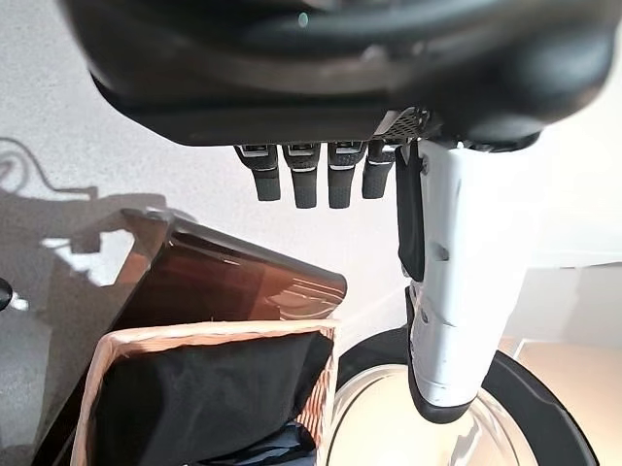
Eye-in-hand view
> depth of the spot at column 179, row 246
11.6 inches
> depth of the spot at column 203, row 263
12.6 inches
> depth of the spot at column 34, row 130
18.8 inches
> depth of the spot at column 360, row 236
40.3 inches
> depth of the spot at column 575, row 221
45.4 inches
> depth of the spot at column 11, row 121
18.1 inches
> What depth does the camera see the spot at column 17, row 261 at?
18.3 inches
